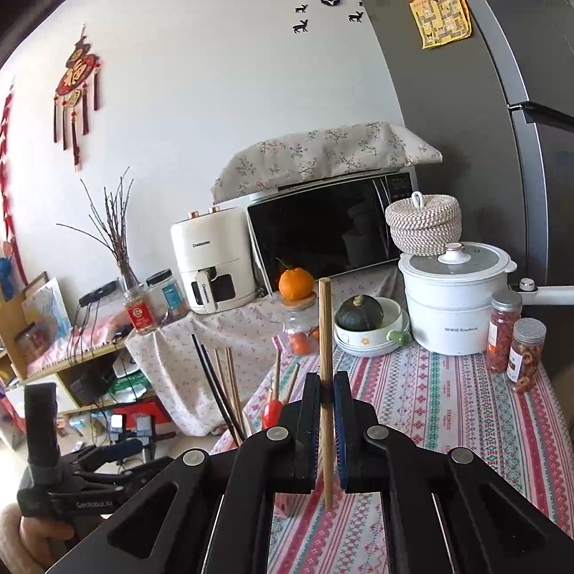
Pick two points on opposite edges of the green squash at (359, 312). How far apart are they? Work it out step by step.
Actual span ≈ 7.6 cm
Endpoints: (359, 295), (359, 331)
Span in pixels = 331 − 295 = 36 px
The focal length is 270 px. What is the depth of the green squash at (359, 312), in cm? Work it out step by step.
Depth = focal length × actual span / span in pixels = 270 × 7.6 / 36 = 57.0 cm
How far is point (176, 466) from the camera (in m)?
0.060
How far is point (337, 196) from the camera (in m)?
0.641
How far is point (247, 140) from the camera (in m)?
0.806
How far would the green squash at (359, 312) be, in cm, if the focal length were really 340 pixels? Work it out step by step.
Depth = focal length × actual span / span in pixels = 340 × 7.6 / 36 = 71.8 cm
